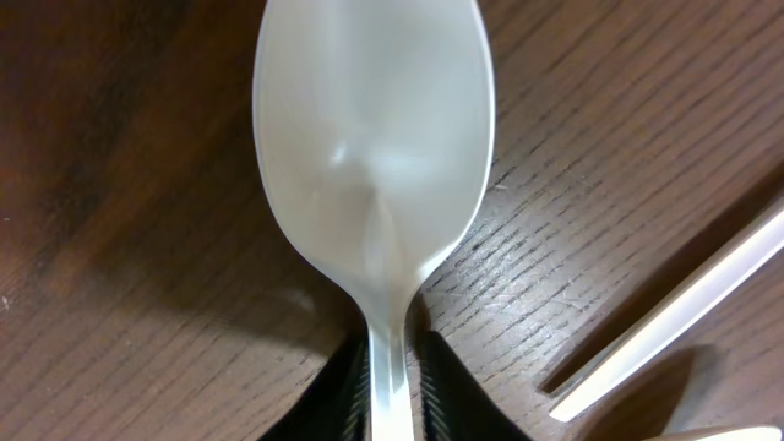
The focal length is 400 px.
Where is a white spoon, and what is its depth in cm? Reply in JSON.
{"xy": [374, 98], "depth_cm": 6.9}
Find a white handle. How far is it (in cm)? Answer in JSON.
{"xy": [755, 245], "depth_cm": 9.4}
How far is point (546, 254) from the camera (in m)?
0.091
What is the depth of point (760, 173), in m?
0.087
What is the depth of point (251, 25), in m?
0.064
